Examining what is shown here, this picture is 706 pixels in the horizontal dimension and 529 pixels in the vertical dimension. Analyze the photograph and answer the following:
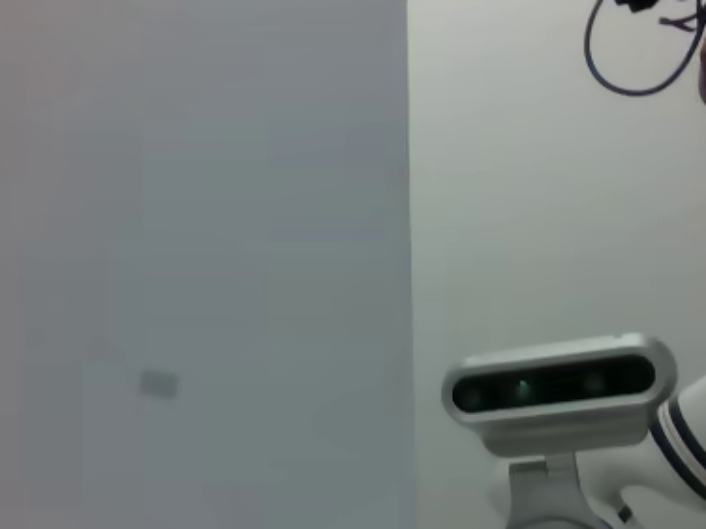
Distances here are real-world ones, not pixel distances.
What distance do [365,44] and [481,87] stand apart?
1.257m

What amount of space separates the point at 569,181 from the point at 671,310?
0.286 m

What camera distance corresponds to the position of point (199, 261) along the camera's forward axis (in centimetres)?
88.1

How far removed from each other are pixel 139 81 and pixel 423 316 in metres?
1.248

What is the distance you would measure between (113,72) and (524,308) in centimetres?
129.7

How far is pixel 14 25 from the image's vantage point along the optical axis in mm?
882

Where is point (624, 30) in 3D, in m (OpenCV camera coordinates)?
(0.481, -0.416, 2.147)

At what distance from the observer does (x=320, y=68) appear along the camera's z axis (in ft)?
2.925

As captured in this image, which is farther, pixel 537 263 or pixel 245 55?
pixel 537 263

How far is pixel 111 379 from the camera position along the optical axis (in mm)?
875

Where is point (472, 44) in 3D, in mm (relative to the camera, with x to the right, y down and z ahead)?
(212, -397, 2132)

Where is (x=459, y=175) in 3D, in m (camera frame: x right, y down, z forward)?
(0.190, -0.160, 2.106)

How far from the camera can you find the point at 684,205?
207.6 cm

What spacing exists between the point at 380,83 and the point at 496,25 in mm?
1294

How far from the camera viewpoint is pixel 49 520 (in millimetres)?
867

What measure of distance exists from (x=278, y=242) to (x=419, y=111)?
128.8 cm

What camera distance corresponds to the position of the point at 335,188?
88.4 cm

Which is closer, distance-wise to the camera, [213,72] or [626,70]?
[213,72]

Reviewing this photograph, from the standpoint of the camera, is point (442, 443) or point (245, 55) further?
point (442, 443)

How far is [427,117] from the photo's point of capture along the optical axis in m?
2.127

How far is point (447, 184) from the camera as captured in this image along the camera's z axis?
210.6cm
